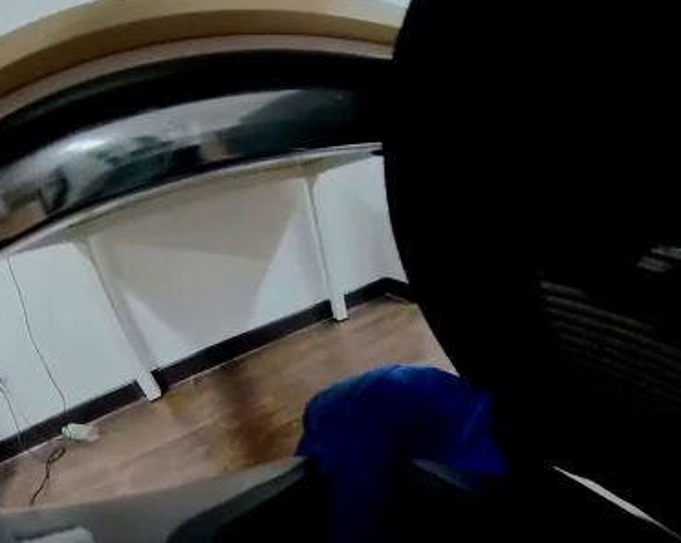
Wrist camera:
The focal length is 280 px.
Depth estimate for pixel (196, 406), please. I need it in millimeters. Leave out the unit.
950
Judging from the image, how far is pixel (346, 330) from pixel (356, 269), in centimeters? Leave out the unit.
34.2
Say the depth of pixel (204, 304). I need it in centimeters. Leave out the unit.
115.2
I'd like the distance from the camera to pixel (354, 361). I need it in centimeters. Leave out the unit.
105.5
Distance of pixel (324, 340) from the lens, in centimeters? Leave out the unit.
123.9
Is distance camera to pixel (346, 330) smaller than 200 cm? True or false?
True
